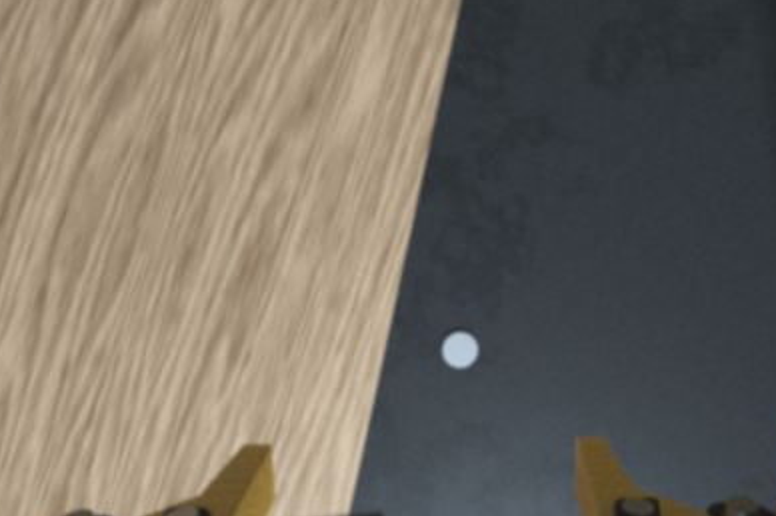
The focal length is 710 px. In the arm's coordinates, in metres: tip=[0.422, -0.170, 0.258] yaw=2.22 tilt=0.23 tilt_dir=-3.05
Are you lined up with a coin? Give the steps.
Coin: pixel (459, 349)
Where the gripper would land: (400, 306)
Offset right in the picture ~ 0.031 m
Offset up in the picture ~ -0.024 m
Picture right, in the arm's axes = (cos(yaw), sin(yaw)) = (cos(2.22), sin(2.22)) = (-0.605, 0.797)
Picture up, in the arm's axes = (-sin(yaw), cos(yaw)) = (-0.797, -0.605)
Move = offset right * picture right + offset up * picture up = 0.031 * (-0.605, 0.797) + (-0.024) * (-0.797, -0.605) = (0.000, 0.039) m
New position = tip + move = (0.422, -0.170) + (0.000, 0.039) = (0.422, -0.131) m
Length of the move = sqrt(0.000**2 + 0.039**2) = 0.039 m
Lined up (within 0.02 m)? 0.039 >= 0.02, so no
